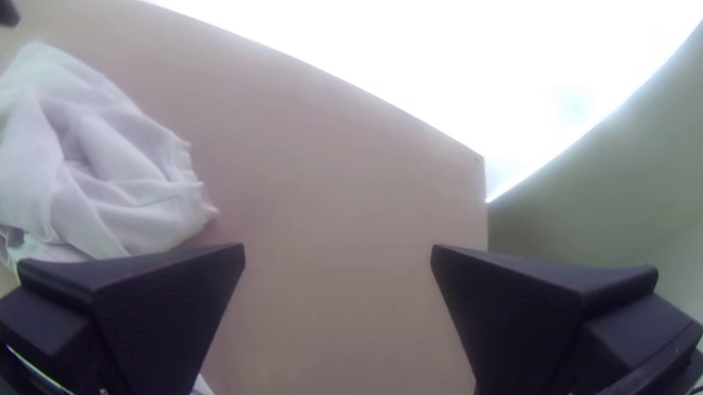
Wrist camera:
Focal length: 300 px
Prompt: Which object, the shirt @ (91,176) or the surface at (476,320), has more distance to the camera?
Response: The shirt @ (91,176)

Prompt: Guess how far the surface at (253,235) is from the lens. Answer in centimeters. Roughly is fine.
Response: 31 cm

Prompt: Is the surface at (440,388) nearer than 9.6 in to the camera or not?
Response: No

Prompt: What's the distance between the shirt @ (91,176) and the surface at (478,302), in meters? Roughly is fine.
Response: 0.33 m

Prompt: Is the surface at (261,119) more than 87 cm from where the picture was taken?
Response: No

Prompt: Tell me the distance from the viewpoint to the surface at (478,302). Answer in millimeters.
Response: 77 mm

